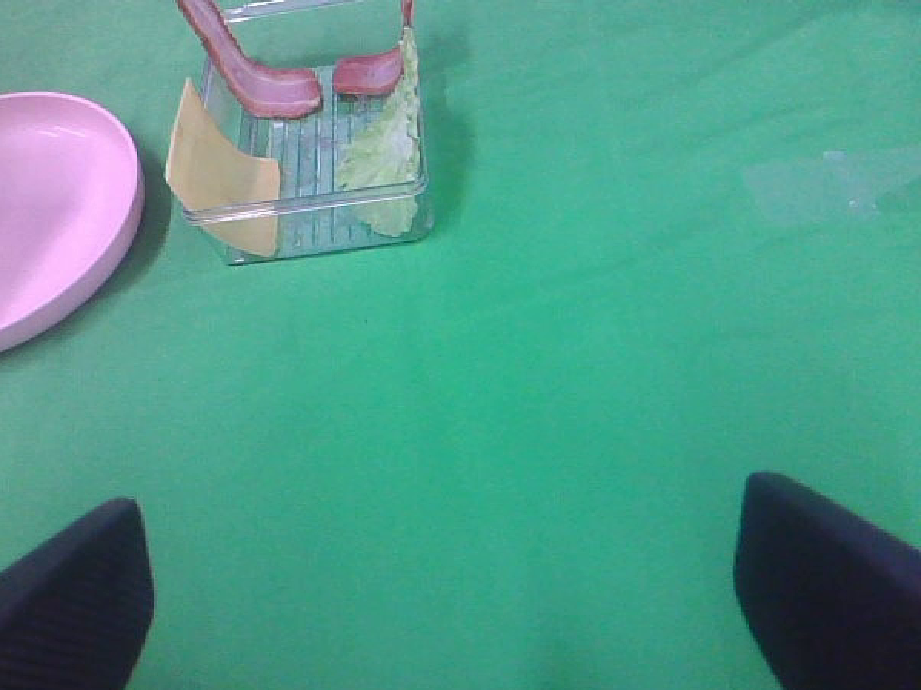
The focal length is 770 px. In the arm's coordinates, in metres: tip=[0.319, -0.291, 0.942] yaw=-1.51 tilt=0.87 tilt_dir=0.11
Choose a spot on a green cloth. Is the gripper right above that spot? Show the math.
Green cloth: pixel (434, 469)
Going straight down, the gripper lands at: (450, 679)
Gap right in the picture ≈ -0.005 m
Gap up in the picture ≈ 0.089 m
Picture right, in the arm's axes = (cos(yaw), sin(yaw)) = (cos(-1.51), sin(-1.51)) = (0.061, -0.998)
Picture up, in the arm's axes = (-sin(yaw), cos(yaw)) = (0.998, 0.061)
Move = gap right × picture right + gap up × picture up = -0.005 × (0.061, -0.998) + 0.089 × (0.998, 0.061) = (0.089, 0.010) m
Target = tip + move = (0.319, -0.291) + (0.089, 0.010) = (0.408, -0.281) m
Length of the move = √(0.089² + 0.010²) = 0.090 m
Lined up (within 0.02 m)? 0.090 ≥ 0.02, so no
